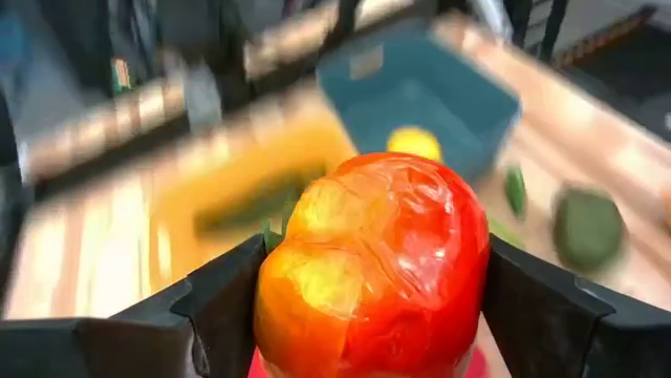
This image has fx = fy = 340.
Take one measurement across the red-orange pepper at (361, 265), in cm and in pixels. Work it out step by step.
Actual size ≈ 5.7 cm
Endpoints: (261, 265), (486, 265)
Size in pixels = 486 - 261 = 225 px
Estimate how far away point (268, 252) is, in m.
0.099
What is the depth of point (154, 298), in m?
0.066
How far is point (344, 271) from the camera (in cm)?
7.6
